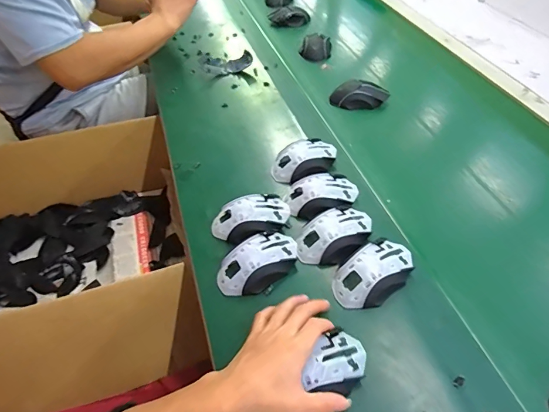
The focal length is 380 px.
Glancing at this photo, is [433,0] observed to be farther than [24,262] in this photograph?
Yes

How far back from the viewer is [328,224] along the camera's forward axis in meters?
0.525

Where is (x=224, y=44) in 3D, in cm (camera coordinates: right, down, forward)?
(-13.0, -42.6, 101.0)

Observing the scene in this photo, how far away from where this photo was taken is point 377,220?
1.849 ft

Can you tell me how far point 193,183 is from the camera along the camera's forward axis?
2.148 feet

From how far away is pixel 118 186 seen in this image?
941 millimetres

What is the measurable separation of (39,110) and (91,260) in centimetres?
37.5

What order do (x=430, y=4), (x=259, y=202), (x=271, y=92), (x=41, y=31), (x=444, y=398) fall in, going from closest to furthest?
(x=444, y=398) < (x=259, y=202) < (x=41, y=31) < (x=271, y=92) < (x=430, y=4)

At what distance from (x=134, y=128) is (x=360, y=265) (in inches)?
24.28

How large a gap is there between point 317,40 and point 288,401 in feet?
2.595

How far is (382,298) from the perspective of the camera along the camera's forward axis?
472 mm

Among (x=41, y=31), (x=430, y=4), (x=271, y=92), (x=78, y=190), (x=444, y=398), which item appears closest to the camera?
(x=444, y=398)

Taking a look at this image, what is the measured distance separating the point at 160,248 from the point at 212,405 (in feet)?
1.799

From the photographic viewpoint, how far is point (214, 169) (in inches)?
26.75

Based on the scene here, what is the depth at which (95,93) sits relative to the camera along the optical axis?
93.2 cm

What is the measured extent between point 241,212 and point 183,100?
389 mm

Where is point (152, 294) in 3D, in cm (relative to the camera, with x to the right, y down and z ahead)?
(-18.0, 13.1, 57.1)

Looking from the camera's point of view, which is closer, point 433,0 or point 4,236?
point 4,236

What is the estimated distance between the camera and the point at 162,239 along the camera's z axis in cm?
87.0

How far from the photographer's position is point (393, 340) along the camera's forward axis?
1.475 ft

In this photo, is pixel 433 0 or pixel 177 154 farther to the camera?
pixel 433 0

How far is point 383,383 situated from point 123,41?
2.426 feet

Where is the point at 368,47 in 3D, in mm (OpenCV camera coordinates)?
(381, -640, 1520)
